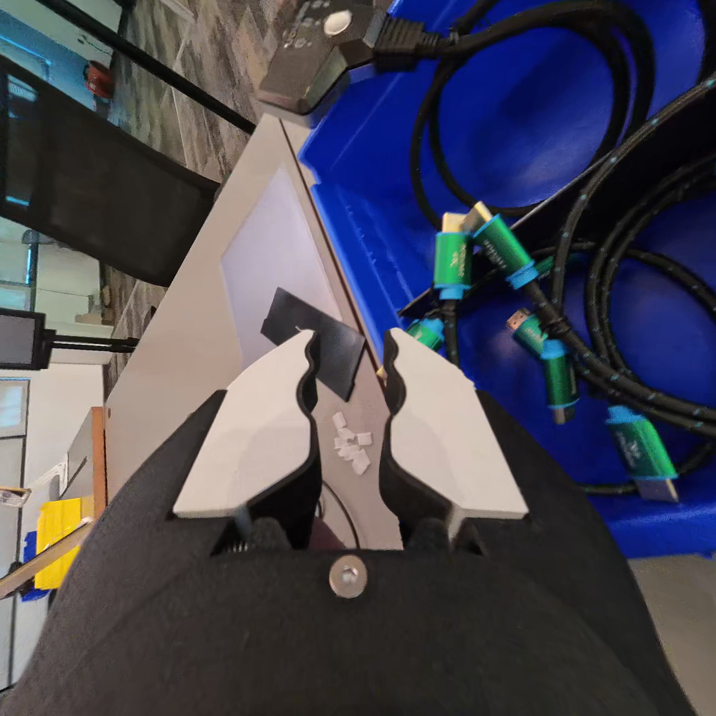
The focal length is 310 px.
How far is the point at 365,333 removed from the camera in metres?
0.33

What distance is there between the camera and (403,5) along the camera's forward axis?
174 millimetres

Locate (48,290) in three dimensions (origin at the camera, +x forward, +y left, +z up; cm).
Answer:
(408.5, 411.8, 89.2)

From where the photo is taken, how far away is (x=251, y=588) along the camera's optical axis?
4.7cm

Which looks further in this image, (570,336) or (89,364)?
(89,364)

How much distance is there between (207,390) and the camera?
0.57 m

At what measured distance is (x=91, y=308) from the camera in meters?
4.36

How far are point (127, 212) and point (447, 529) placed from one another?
1.10 m

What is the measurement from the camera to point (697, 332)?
0.527ft

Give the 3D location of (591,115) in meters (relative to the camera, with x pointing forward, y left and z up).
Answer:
(0.195, -0.142, 0.147)

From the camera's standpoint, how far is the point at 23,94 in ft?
2.05

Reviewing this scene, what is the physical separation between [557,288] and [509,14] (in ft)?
0.59

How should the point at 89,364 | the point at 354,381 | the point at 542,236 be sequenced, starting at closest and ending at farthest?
the point at 542,236 → the point at 354,381 → the point at 89,364

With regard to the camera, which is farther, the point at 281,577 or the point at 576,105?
the point at 576,105

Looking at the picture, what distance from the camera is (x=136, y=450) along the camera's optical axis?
85.5cm

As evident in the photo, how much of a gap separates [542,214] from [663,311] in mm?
89

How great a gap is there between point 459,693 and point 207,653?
32 mm
